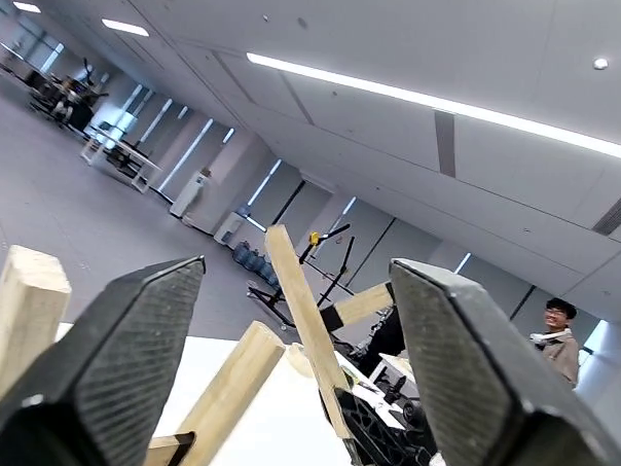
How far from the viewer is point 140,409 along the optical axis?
61 mm

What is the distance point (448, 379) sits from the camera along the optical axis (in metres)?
0.064

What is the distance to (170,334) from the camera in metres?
0.076

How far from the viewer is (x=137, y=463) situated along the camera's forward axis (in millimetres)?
59

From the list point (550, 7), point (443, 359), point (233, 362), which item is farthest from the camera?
point (550, 7)

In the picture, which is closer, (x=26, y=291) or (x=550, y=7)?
(x=26, y=291)

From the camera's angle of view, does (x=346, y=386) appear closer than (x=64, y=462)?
No

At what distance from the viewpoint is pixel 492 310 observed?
63mm

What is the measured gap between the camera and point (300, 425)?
0.646m

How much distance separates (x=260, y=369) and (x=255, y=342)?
0.022m

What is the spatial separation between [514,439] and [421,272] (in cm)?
3.9

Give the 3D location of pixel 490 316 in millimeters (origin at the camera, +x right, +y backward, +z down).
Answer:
(36, -61, 17)

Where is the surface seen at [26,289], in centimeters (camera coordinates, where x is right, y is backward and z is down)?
(-11.4, -12.1, 2.3)

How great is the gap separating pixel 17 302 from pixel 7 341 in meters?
0.016

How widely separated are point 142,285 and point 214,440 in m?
0.221

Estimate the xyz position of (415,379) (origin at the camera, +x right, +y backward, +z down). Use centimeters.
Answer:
(2.8, -8.1, 3.9)

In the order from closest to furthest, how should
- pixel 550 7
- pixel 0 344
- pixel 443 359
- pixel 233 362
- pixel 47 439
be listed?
pixel 47 439, pixel 443 359, pixel 0 344, pixel 233 362, pixel 550 7

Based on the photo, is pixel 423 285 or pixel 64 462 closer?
pixel 64 462

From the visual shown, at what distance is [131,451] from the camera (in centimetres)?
5.7

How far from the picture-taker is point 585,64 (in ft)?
5.611

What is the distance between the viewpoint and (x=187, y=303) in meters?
0.088

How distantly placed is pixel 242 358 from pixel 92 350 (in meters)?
0.214

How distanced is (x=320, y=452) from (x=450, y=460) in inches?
26.25
